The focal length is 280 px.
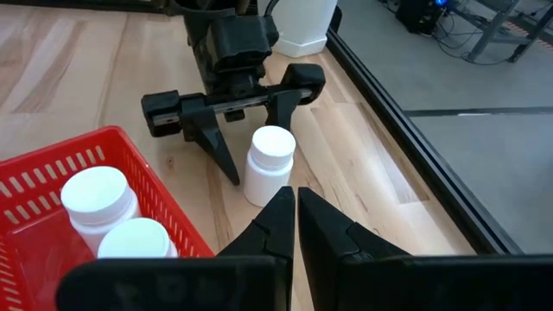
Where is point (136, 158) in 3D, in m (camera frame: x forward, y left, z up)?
(0.213, 0.104, -0.003)

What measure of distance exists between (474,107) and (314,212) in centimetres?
265.9

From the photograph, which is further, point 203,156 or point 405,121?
point 405,121

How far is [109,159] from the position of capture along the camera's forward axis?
23.8 centimetres

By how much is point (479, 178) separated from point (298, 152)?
176.5 centimetres

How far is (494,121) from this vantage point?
210.0 cm

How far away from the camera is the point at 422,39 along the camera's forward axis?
3.023 m

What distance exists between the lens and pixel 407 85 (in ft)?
7.445

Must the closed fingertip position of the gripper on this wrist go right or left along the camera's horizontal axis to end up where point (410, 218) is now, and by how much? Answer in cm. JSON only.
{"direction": "right", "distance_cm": 12.7}

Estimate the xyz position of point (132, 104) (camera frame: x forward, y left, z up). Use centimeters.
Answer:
(33.7, 17.1, 6.1)

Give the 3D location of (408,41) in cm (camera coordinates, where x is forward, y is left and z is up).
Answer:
(292.0, -139.4, 117.6)

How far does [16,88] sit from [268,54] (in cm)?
30.5

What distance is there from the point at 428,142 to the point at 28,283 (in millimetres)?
404

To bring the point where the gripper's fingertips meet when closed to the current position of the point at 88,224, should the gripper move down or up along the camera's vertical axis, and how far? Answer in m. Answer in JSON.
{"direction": "down", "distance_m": 0.023}

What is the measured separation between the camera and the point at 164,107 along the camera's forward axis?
9.61 inches

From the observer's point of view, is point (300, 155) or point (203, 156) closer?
point (203, 156)

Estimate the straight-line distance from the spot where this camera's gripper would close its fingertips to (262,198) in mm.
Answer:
151

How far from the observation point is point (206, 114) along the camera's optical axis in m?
0.255

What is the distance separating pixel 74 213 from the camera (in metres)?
0.162

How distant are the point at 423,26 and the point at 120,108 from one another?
3567mm

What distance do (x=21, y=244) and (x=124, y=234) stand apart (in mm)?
123

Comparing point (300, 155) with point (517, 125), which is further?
point (517, 125)

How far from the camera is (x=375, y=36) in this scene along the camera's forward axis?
2.875 meters

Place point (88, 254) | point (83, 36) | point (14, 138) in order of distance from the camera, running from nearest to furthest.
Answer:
point (88, 254), point (14, 138), point (83, 36)

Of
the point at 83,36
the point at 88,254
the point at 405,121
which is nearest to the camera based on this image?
the point at 88,254

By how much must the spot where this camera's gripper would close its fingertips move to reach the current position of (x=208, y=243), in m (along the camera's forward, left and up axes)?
(0.125, 0.066, -0.055)

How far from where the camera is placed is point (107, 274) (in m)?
0.033
